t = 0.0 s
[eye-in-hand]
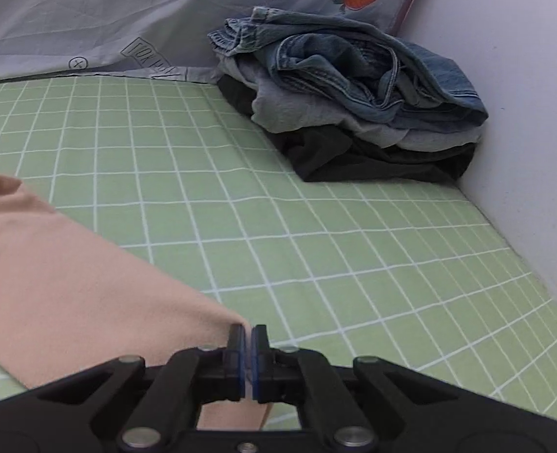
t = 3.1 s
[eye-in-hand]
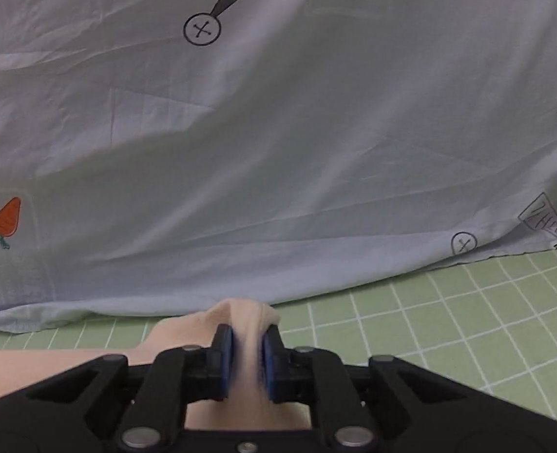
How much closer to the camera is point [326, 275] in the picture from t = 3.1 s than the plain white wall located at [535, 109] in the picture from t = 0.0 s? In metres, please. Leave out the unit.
0.058
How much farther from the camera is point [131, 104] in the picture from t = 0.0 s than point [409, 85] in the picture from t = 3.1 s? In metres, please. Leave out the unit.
0.153
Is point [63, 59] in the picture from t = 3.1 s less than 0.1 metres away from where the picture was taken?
No.
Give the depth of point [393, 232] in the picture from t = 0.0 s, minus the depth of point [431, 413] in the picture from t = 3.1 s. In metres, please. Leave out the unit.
0.308
